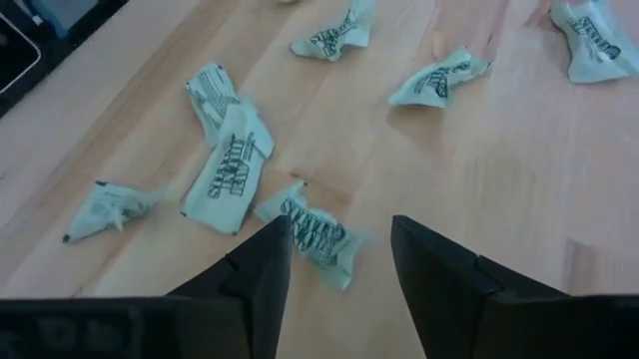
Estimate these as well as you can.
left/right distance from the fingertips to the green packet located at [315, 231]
1.2cm to the left

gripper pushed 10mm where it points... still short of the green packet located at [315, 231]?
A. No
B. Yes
B

